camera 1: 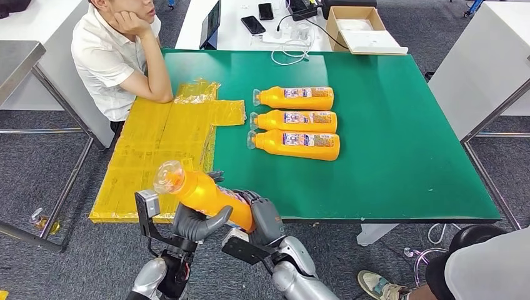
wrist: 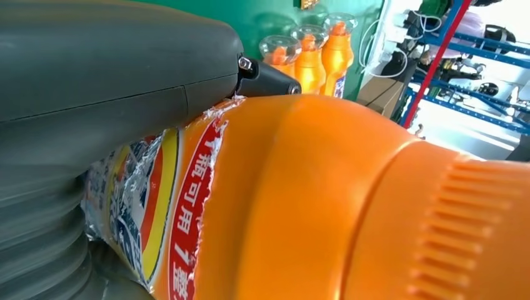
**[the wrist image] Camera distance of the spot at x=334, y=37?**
500 mm.

